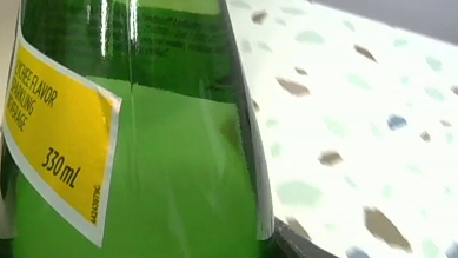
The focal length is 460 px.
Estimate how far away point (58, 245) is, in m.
0.08
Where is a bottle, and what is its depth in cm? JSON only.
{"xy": [133, 220], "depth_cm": 8.2}
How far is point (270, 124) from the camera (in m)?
0.26
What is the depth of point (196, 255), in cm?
8.6
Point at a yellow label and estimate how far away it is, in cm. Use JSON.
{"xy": [60, 126], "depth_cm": 8.0}
